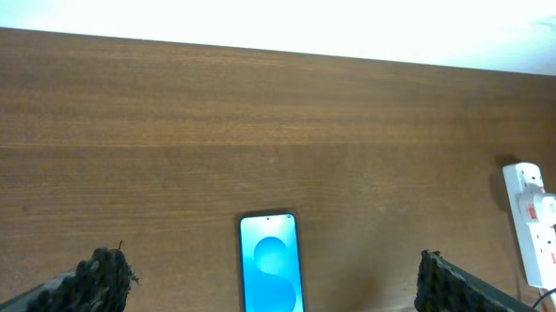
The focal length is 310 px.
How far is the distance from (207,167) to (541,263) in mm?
552

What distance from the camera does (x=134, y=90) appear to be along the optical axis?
396mm

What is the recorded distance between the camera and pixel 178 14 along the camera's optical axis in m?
0.375

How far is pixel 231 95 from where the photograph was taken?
0.433 meters

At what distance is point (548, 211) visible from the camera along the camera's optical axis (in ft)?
1.553

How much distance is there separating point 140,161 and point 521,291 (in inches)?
24.55

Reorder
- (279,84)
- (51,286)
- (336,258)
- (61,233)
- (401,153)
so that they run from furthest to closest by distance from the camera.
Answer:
(401,153) > (279,84) > (336,258) > (61,233) > (51,286)

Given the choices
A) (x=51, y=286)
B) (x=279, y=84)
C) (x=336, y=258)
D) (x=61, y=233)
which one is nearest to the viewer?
(x=51, y=286)

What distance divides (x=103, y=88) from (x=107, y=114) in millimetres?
35

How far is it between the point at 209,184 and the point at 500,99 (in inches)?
22.69

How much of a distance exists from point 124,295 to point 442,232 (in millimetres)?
499

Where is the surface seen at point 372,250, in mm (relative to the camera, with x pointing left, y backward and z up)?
(-135, -436, -136)

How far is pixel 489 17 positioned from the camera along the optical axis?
0.437 m

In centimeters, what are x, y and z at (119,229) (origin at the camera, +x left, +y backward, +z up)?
(18.5, -35.2, -8.6)

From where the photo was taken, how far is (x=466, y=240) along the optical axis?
1.598ft

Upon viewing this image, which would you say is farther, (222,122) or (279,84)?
(279,84)

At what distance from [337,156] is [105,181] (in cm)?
31.0

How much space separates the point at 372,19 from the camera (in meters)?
0.417

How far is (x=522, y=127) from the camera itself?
589mm

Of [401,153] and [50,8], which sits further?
[401,153]

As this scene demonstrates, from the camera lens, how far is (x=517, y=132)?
0.582 meters

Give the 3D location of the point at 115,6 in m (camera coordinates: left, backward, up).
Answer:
(0.187, -0.351, 0.172)

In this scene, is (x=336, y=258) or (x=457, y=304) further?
(x=336, y=258)
